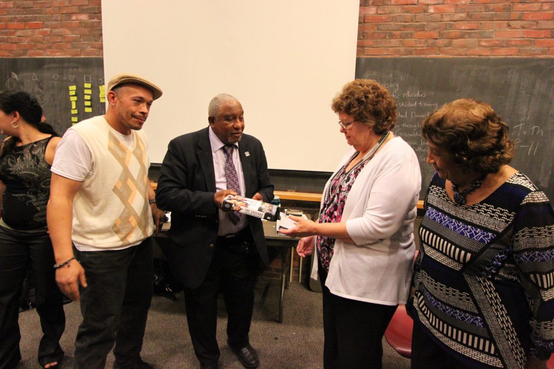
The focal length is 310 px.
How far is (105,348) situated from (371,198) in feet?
4.82

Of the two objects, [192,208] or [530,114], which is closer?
[192,208]

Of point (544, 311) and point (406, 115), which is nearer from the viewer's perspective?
point (544, 311)

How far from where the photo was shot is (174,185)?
63.7 inches

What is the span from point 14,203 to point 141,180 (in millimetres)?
805

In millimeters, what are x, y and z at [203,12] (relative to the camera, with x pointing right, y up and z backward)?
(-672, 1585, -2807)

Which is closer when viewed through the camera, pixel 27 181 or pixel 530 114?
pixel 27 181

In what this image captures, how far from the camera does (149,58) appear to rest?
2.98 meters

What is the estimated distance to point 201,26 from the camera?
9.31ft

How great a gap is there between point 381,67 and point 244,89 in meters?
1.27

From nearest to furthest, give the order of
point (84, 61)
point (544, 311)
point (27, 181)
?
point (544, 311)
point (27, 181)
point (84, 61)

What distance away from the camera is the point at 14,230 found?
1.77 meters

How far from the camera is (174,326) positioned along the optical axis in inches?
96.7

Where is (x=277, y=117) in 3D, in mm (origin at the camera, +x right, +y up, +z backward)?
(2, 639, -2914)

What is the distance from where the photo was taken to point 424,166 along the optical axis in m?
2.88

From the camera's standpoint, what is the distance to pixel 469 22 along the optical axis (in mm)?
2604

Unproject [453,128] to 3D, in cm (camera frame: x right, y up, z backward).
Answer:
(53, 17, -91)

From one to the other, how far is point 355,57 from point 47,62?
315 cm

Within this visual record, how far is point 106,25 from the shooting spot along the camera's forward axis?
2971 mm

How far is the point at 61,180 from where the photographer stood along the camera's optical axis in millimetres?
1312

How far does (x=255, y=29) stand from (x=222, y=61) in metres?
0.42

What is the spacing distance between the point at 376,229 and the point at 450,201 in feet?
0.86

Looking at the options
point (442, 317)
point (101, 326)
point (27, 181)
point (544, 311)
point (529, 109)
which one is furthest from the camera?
point (529, 109)
